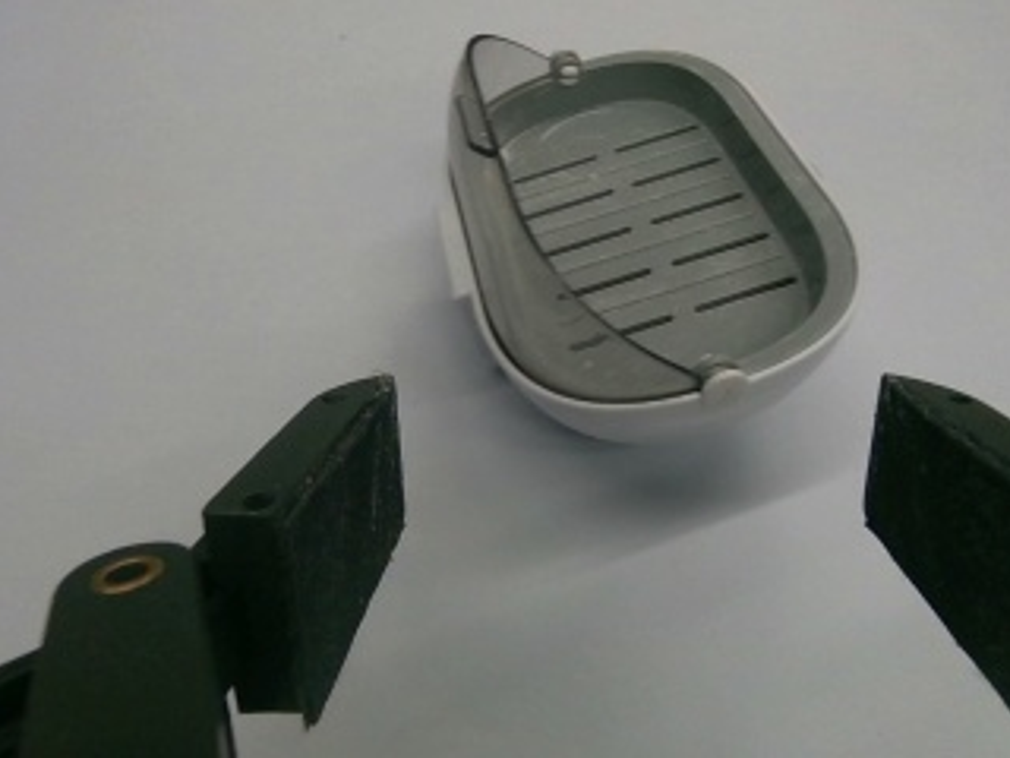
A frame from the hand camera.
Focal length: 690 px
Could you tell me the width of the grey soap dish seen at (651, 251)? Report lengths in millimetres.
99 millimeters

